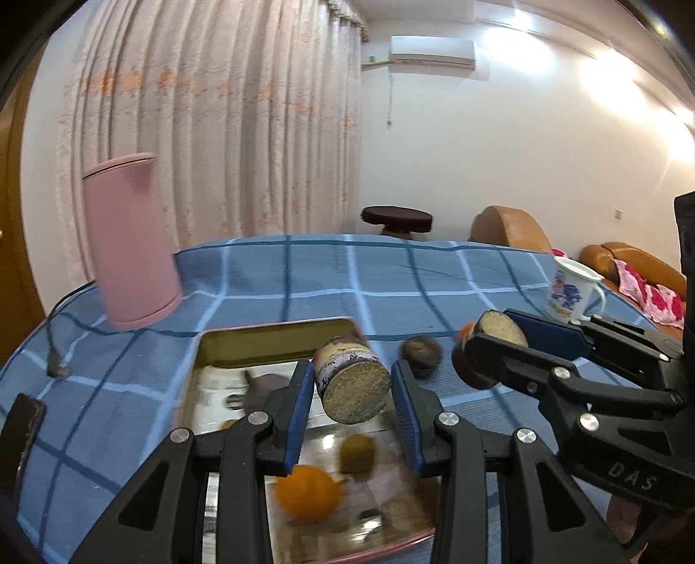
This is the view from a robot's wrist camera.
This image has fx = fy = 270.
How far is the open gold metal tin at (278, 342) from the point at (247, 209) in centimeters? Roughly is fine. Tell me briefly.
Best guess: 130 centimetres.
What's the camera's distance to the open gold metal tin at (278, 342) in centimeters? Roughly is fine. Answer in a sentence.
It's roughly 25 centimetres from the lens.
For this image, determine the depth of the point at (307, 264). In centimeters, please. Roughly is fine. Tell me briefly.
Estimated at 42 centimetres.
